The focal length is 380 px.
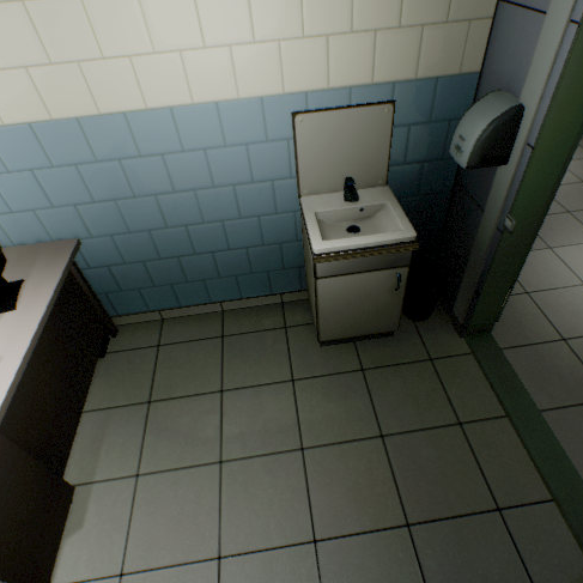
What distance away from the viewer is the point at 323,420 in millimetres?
2443

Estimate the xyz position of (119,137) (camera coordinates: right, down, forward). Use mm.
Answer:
(-969, -866, 2231)

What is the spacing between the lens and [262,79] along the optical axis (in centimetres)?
211

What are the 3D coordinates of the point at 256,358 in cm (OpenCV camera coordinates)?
(-26, 51, 285)

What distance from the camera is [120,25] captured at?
1.89 meters

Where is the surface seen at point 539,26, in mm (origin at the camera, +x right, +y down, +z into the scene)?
(1095, -1163, 1698)

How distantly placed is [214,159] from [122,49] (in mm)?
677

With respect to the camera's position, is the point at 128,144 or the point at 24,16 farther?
the point at 128,144

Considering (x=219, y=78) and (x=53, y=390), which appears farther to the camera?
(x=53, y=390)

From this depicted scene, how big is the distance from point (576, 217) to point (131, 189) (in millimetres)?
4067

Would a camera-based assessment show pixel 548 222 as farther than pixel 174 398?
Yes

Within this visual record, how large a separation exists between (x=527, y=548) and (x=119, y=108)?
3120mm

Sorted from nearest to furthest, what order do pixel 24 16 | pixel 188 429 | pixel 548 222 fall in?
pixel 24 16
pixel 188 429
pixel 548 222

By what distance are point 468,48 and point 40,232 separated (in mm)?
2817

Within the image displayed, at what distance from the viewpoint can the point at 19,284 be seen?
2.28 metres

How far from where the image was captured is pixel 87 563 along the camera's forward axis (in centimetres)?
199

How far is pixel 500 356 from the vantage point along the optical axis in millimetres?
2640

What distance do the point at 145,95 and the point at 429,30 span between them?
153 centimetres

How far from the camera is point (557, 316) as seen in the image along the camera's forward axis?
288 cm

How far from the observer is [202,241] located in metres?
2.77

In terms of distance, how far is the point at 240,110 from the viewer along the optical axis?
2.20 metres

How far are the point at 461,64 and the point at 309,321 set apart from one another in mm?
1941

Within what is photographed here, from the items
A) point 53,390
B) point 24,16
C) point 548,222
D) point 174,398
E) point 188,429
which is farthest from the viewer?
point 548,222
